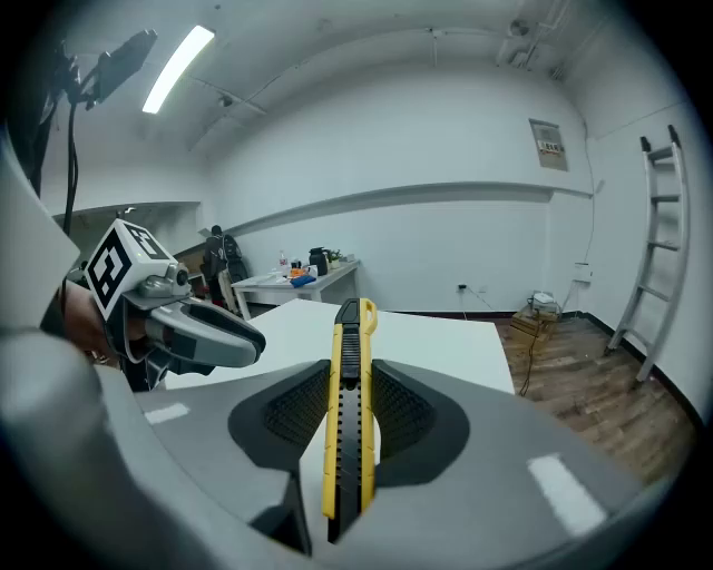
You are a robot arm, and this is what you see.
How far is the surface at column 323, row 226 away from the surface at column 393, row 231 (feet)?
2.8
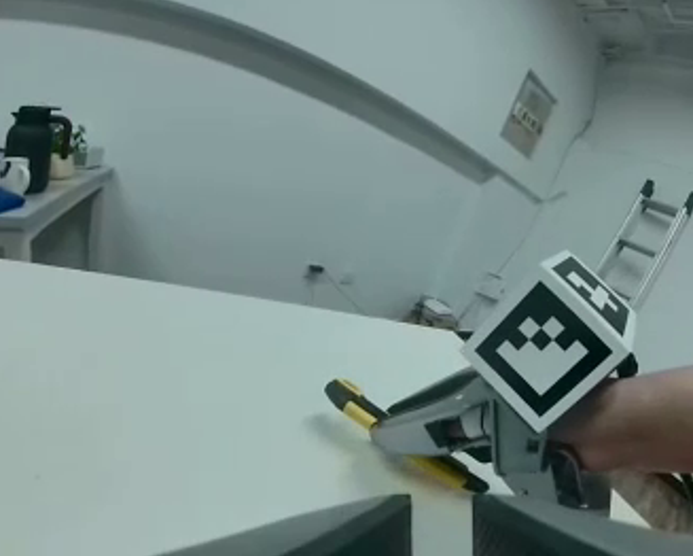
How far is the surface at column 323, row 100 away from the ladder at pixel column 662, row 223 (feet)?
7.8
